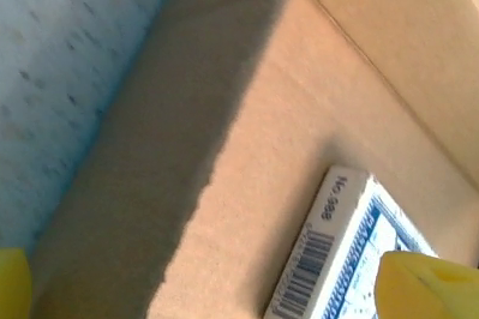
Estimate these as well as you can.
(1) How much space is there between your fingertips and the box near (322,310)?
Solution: 3.2 in
